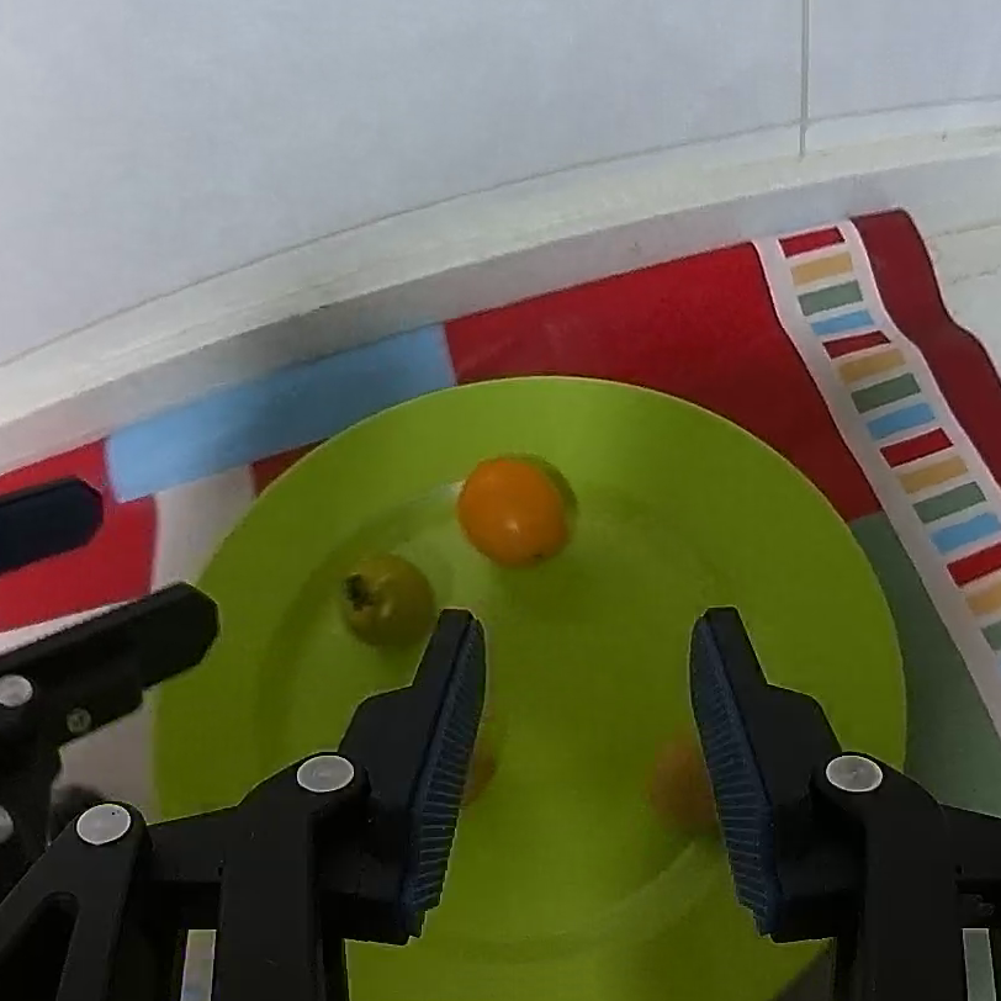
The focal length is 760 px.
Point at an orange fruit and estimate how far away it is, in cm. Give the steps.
Pixel: (512, 510)
Edge pixels: (456, 512), (572, 512)
Apparent size = 572 - 456 = 116 px
Physical size ≈ 3.5 cm
Depth = focal length * physical size / apparent size = 760 * 3.5 / 116 = 22.9 cm
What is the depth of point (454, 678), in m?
0.10
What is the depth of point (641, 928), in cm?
15.8
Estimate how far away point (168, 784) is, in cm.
18.4
